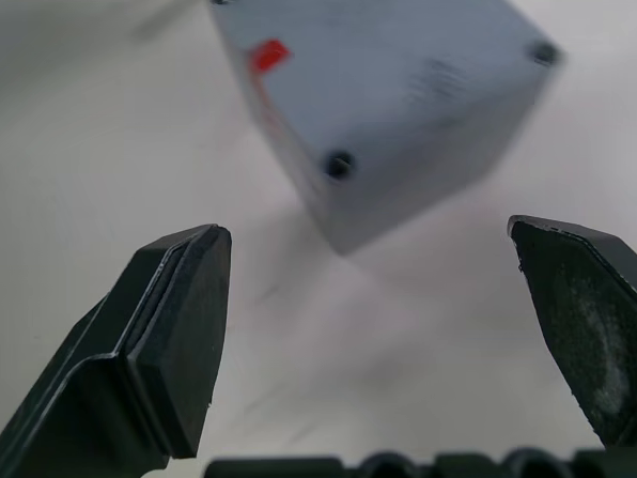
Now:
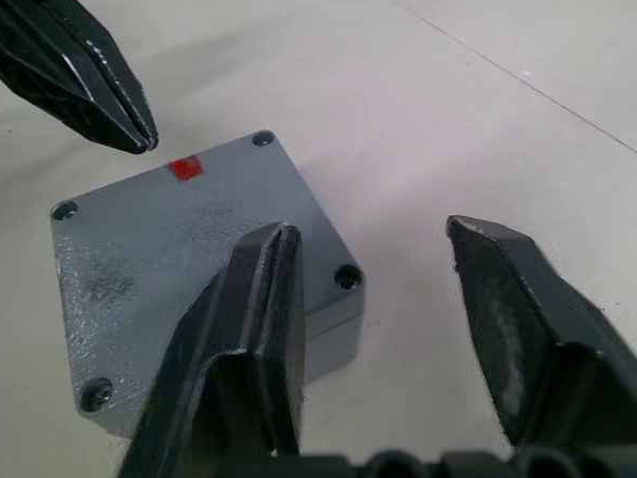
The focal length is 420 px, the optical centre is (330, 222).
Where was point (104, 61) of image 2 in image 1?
out of view
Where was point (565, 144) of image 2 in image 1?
out of view
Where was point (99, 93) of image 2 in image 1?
out of view
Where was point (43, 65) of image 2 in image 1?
out of view
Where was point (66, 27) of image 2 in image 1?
out of view
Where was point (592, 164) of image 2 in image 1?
out of view
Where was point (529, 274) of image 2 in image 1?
on the gripper
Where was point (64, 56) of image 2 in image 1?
out of view
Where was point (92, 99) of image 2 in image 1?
out of view
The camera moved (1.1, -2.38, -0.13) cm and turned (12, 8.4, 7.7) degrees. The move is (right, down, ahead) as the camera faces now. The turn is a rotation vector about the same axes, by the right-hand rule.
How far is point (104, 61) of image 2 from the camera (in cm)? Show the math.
In image 1: out of view, so can't triangulate
Depth ~ 12.4 cm
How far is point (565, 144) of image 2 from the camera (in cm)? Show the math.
In image 1: out of view, so can't triangulate
Depth ~ 21.6 cm
